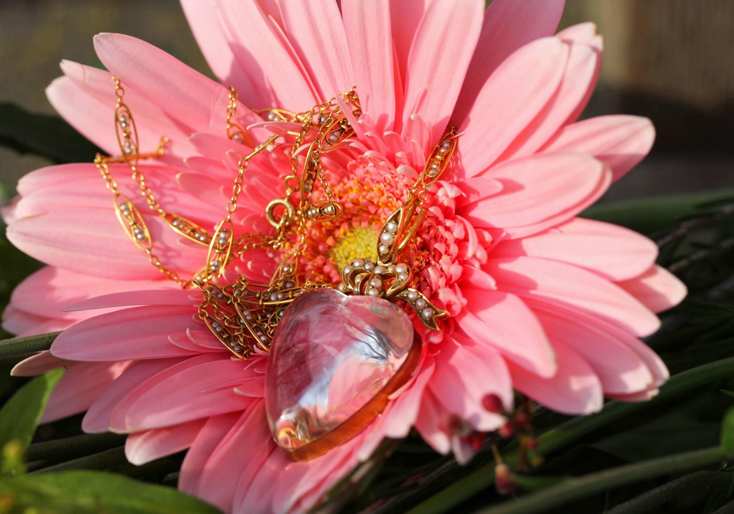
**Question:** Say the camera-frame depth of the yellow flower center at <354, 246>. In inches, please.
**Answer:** Roughly 6.0 in.

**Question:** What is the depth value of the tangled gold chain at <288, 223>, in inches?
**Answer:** Roughly 5.7 in.

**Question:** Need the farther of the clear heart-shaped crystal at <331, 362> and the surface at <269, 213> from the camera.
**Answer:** The surface at <269, 213>.

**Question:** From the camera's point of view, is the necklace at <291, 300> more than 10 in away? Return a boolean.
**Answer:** False

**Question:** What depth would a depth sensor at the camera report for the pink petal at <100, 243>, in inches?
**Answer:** Roughly 5.6 in.

